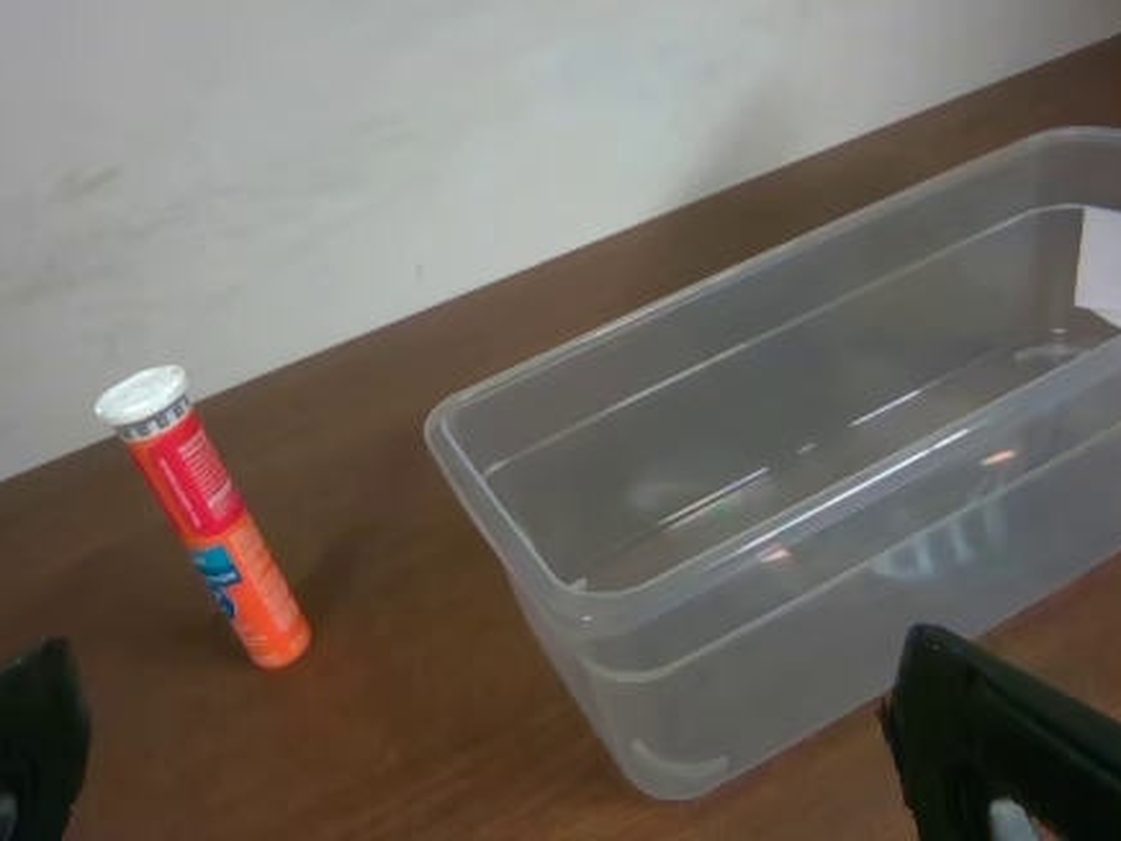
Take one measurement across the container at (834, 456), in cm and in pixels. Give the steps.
Physical span ≈ 15.7 cm
Opposite edges: (831, 225), (1033, 601)
Span in the image = √((1033 - 831)² + (601 - 225)²) = 427 px
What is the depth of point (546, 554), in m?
0.340
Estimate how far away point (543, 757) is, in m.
0.283
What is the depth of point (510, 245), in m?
0.644
